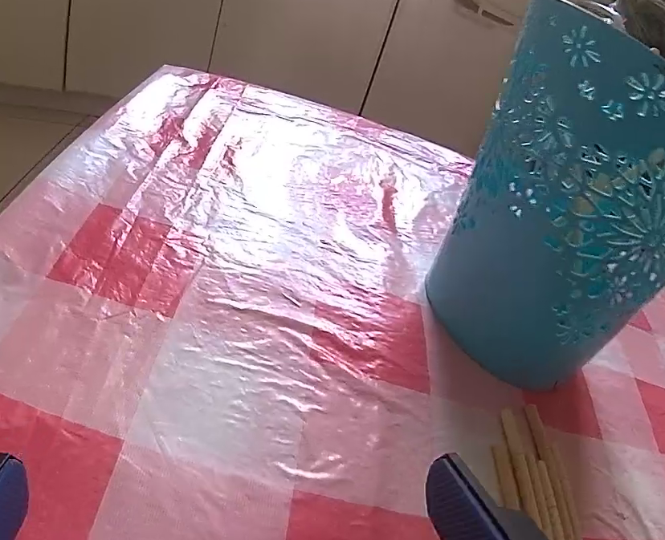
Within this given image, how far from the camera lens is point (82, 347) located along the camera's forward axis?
0.154 metres

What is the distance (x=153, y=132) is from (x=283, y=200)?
91mm

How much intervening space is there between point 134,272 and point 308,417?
0.091 meters

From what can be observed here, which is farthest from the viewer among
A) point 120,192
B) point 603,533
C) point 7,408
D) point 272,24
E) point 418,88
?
point 418,88

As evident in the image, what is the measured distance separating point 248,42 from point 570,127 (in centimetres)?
103.3

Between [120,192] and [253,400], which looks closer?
[253,400]

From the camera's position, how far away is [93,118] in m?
1.130

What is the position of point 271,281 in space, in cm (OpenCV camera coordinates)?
(-2.7, 0.5, 21.6)

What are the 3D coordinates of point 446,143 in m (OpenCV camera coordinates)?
(0.292, -0.316, 1.196)

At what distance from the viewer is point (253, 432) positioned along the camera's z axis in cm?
15.6

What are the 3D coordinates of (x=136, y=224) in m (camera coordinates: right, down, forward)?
(-0.088, -0.022, 0.212)

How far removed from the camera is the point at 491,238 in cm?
20.7

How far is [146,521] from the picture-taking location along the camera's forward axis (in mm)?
118

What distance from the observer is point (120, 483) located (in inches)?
4.85

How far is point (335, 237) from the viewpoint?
0.262 metres

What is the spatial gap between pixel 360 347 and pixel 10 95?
51.94 inches

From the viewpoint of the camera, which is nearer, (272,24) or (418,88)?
(272,24)

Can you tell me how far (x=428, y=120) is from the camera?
1.158 metres

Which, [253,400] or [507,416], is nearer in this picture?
[253,400]

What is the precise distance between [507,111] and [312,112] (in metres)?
0.218

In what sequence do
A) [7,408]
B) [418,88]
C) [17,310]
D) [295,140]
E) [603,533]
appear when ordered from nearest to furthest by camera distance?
[7,408] → [17,310] → [603,533] → [295,140] → [418,88]

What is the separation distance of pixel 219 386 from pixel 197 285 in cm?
5.1

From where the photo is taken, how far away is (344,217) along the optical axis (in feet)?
0.922
